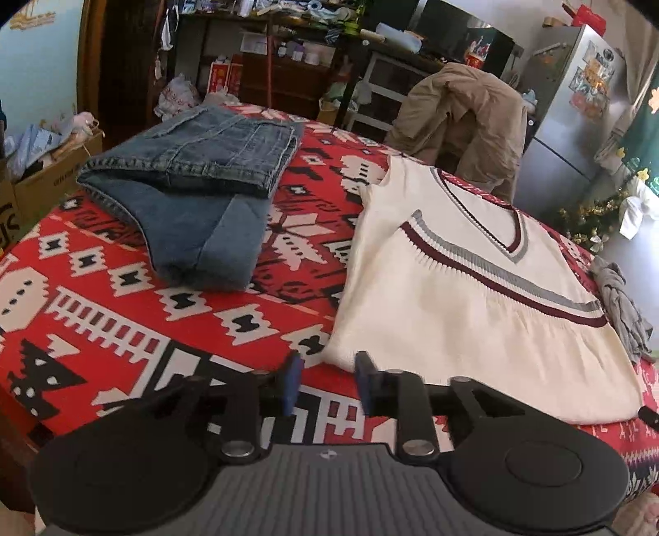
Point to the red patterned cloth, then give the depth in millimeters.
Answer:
(103,313), 152 millimeters

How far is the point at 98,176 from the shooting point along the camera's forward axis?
0.667 feet

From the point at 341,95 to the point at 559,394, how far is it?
1626 millimetres

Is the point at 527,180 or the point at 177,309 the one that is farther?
the point at 527,180

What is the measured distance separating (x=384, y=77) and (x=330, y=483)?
1.918 meters

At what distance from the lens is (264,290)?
206mm

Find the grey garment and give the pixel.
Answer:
[622,313]

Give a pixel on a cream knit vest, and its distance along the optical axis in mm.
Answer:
(474, 297), 260 mm

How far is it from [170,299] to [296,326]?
84mm

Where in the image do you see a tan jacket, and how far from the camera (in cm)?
[461, 120], 92.3 cm

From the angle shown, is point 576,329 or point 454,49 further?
point 454,49

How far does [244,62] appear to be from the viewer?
4.323 feet

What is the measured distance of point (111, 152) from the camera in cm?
21.2

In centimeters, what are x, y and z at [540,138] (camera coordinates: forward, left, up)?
(116.9, -109.2, 77.4)

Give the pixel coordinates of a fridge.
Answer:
[577, 124]

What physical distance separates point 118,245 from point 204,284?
0.282ft

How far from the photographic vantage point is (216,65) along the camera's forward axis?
1.411 metres

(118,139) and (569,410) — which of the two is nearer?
(569,410)

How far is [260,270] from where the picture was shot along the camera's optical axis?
21.8 centimetres

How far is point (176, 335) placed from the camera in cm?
16.3

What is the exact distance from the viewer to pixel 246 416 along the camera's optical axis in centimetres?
7.1

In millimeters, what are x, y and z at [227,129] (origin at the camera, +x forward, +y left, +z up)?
(300, 116, 179)
